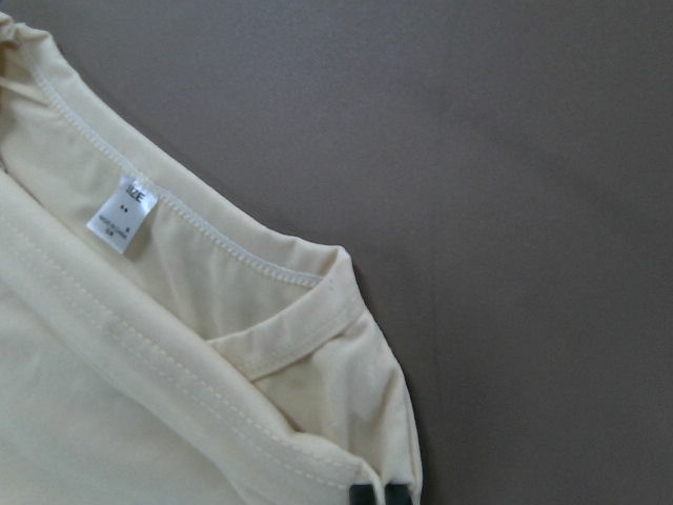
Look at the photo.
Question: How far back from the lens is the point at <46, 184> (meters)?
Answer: Approximately 0.198 m.

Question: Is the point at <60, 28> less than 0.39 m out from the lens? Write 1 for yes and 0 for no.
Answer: 1

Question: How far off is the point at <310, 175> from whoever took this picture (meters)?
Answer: Approximately 0.177 m.

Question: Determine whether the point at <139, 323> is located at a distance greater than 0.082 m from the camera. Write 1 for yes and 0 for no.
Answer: 1

